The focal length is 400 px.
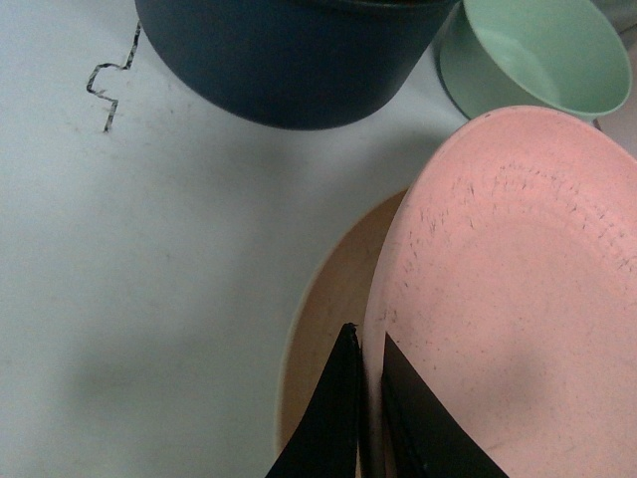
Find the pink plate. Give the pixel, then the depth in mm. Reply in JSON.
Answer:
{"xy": [518, 330], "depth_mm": 144}

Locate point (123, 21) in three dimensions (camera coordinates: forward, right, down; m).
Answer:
(0.205, -0.101, -0.116)

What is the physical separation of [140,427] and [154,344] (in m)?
0.029

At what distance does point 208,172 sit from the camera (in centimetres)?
18.6

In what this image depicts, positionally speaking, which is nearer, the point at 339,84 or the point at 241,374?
the point at 241,374

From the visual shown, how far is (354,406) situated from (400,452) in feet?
0.036

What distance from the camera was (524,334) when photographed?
0.475ft

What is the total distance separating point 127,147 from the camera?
179mm

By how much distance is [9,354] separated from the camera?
13.7 centimetres

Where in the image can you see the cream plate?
(323, 310)

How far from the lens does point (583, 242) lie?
0.584 feet

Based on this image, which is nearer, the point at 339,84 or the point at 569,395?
the point at 569,395

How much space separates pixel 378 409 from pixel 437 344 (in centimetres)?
5.4

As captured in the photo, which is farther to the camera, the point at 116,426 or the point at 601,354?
the point at 601,354

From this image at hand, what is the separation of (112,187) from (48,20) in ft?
0.322

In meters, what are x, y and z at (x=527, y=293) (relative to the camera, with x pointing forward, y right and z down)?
(0.152, 0.080, 0.019)

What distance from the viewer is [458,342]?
5.13 inches

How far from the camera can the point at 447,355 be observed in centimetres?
12.7

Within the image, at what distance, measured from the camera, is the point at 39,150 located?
16.8 cm
